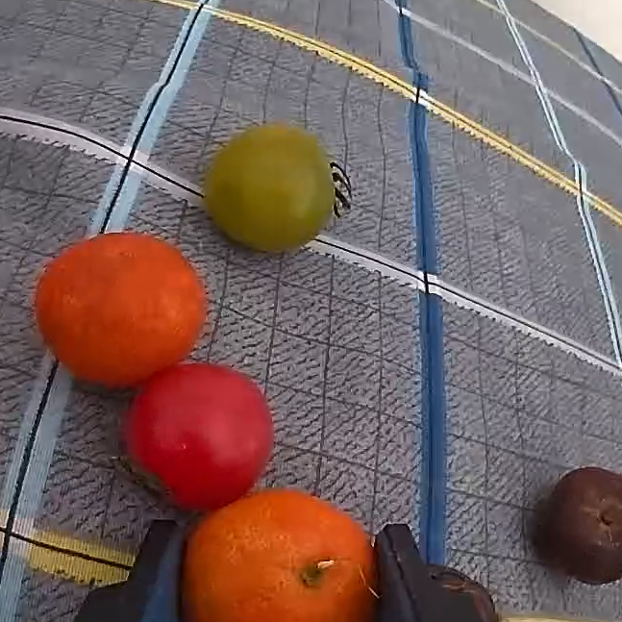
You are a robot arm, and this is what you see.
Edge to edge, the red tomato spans 3cm.
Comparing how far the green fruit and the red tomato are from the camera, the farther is the green fruit.
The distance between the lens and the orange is 10cm.
